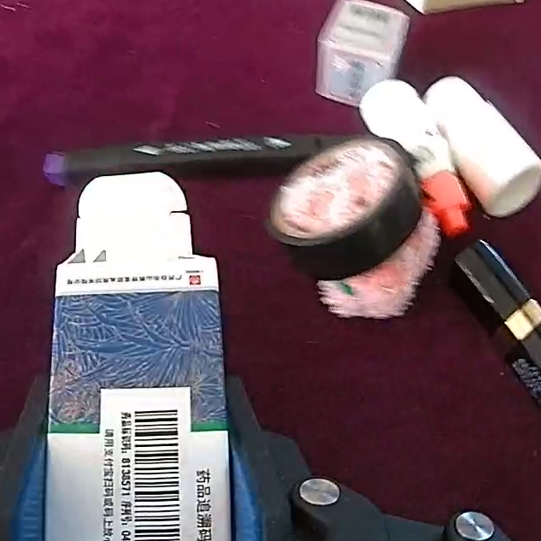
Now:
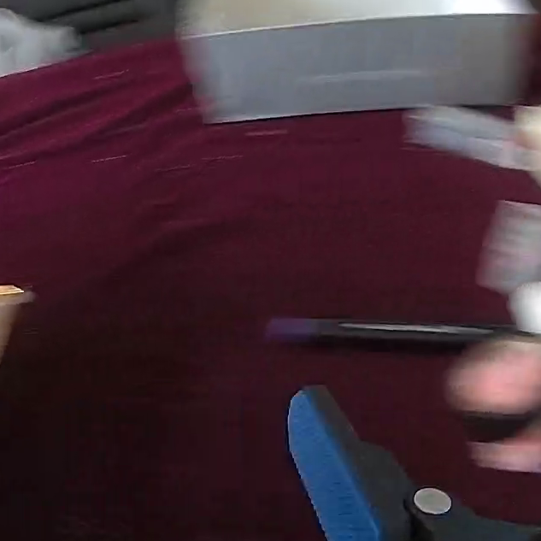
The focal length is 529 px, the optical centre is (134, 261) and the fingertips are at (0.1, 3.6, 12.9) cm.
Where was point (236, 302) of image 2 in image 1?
[14, 148]
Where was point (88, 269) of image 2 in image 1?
out of view
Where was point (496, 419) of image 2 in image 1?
[335, 259]
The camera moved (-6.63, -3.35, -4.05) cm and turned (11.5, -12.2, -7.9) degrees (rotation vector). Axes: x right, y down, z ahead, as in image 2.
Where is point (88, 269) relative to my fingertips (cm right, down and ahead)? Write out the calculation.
Same point in image 1: out of view, so can't triangulate
Estimated depth: about 38.1 cm
Right of the camera = (x - centre x) * depth / focal length = (88 - 134) * 38.1 / 529 = -3.3 cm
Down from the camera = (y - centre y) * depth / focal length = (269 - 261) * 38.1 / 529 = 0.6 cm
Offset = (right, down, depth) - fingertips = (-3.3, 0.6, 38.1) - (0.1, 3.6, 12.9) = (-3.4, -3.0, 25.2) cm
Between the fingers? no
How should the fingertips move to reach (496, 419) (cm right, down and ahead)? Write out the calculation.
Same point in image 1: (335, 259)
Lens distortion: too large to triangulate
Estimated depth: about 19.0 cm
Right of the camera: about 16.4 cm
Down from the camera: about 7.2 cm
Offset = (right, down, depth) - fingertips = (16.4, 7.2, 19.0) - (0.1, 3.6, 12.9) = (16.3, 3.6, 6.1) cm
Between the fingers? no
